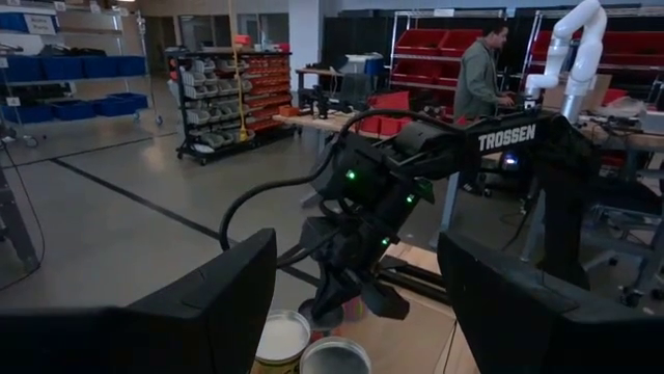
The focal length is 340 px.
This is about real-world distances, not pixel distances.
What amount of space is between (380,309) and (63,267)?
2533 mm

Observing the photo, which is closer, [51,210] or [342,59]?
[51,210]

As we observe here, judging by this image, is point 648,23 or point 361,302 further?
point 648,23

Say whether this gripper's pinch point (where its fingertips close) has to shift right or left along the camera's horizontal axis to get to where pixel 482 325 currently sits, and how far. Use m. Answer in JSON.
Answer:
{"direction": "right", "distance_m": 0.027}

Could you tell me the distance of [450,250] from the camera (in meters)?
0.099

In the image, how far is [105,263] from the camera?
7.129 feet

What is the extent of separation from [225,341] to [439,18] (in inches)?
206.87

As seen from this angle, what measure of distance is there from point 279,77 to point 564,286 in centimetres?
526.8

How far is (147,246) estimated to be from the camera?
7.760 ft

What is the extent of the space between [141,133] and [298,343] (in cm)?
545.9

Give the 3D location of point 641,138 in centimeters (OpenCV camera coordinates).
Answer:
(160.5, -26.8, 173.3)

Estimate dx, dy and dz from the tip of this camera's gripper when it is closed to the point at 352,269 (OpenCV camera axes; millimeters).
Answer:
(11, 75, 287)

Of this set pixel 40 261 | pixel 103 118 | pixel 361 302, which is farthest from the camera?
pixel 103 118

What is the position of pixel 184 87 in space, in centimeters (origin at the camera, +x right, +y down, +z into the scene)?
(-170.1, -116.0, 379.3)

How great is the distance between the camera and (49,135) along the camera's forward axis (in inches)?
183.53

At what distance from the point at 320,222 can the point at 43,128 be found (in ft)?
20.079

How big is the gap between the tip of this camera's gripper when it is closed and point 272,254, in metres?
0.031

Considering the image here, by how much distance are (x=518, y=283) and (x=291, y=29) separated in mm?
5894

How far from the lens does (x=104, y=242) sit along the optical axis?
239.3 centimetres

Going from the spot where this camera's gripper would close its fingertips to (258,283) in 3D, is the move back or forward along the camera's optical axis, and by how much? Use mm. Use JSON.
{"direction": "back", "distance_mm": 24}

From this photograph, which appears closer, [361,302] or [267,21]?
[361,302]

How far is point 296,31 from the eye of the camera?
209.22 inches

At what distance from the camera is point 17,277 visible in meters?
2.003

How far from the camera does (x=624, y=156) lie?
2.350 metres

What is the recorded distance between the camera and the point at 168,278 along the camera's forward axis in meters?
2.064

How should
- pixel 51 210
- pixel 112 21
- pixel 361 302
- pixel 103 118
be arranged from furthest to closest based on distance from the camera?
pixel 103 118 > pixel 112 21 > pixel 51 210 > pixel 361 302

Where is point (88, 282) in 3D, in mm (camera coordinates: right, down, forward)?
(-1477, 553, 2001)
